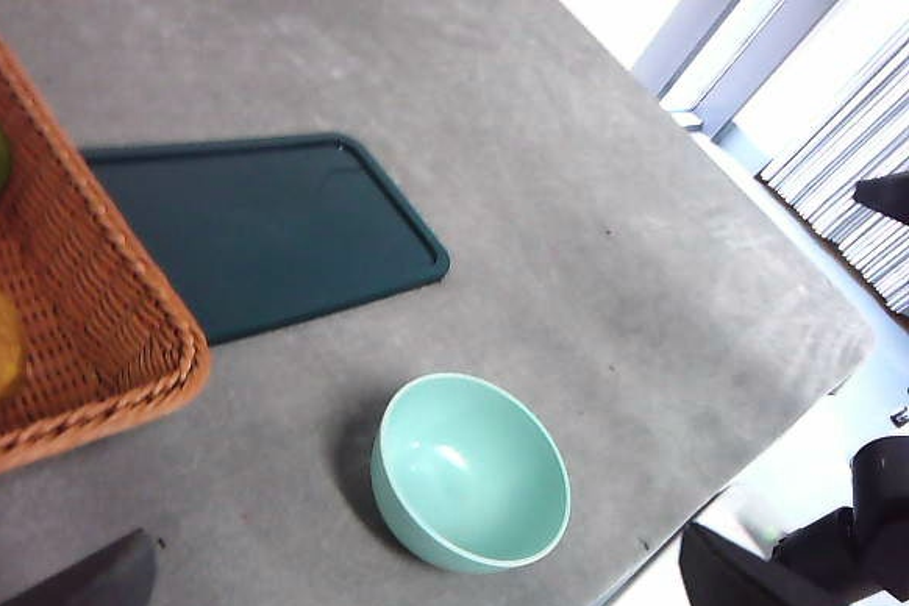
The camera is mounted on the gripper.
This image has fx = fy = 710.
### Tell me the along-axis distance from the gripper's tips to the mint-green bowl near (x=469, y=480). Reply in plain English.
In the gripper's forward direction, the gap from the tips to the mint-green bowl near (x=469, y=480) measures 289 mm.

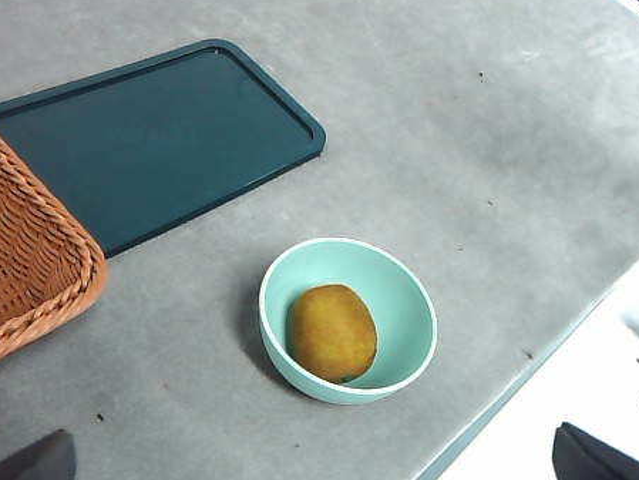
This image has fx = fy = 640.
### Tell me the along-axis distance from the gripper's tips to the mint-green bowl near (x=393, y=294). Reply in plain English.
In the gripper's forward direction, the gap from the tips to the mint-green bowl near (x=393, y=294) measures 324 mm.

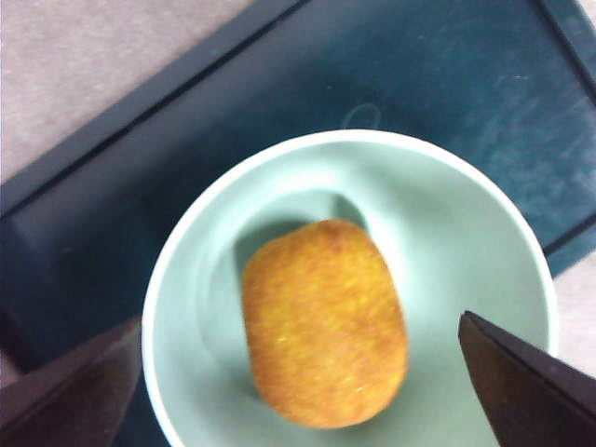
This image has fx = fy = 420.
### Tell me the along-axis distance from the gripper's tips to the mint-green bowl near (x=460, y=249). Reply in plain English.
In the gripper's forward direction, the gap from the tips to the mint-green bowl near (x=460, y=249) measures 42 mm.

